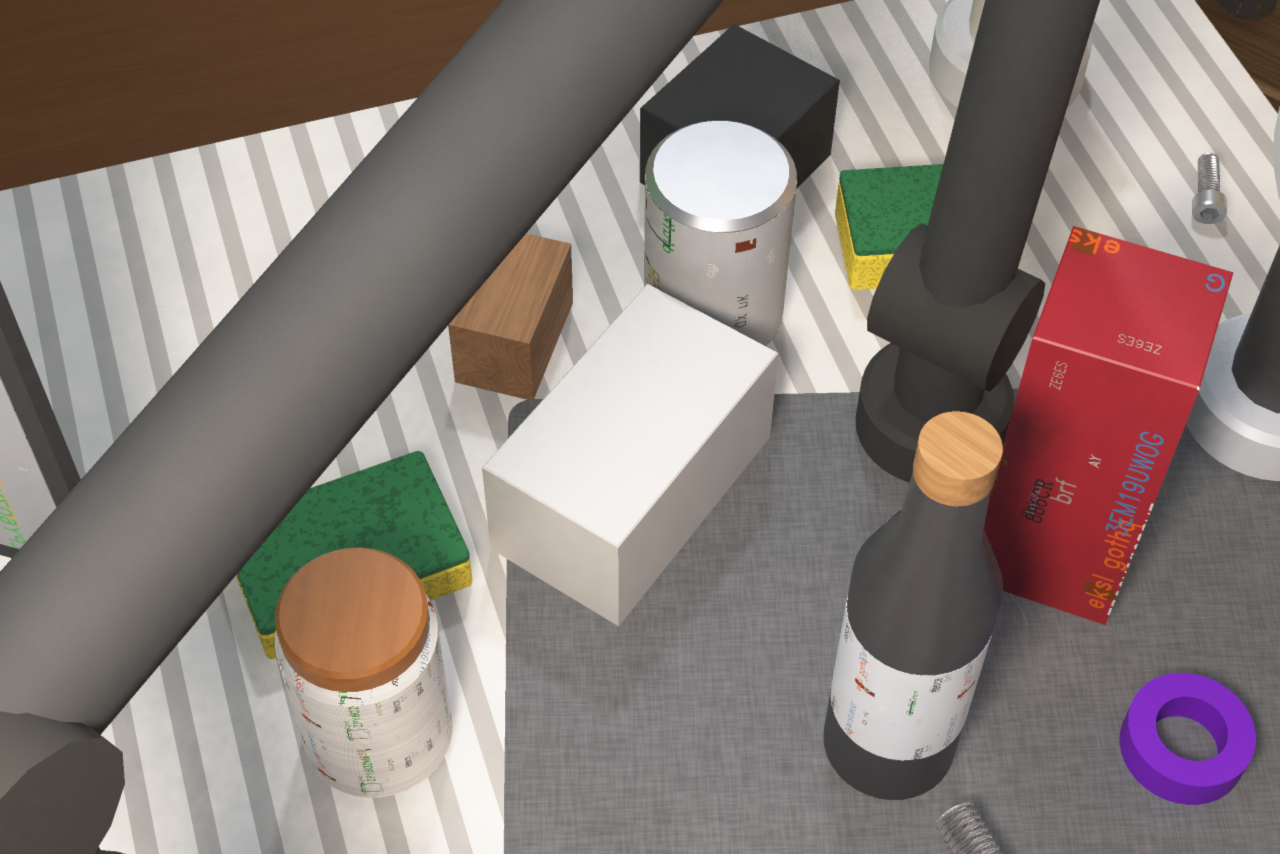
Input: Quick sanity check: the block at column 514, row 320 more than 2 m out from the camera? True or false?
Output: False.
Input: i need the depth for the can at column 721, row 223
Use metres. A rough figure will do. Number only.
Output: 0.92
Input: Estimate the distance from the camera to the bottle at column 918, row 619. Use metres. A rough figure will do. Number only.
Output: 0.74
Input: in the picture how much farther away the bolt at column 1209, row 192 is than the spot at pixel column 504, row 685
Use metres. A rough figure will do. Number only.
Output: 0.16
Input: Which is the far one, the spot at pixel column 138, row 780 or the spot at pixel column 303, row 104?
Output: spot at pixel column 303, row 104
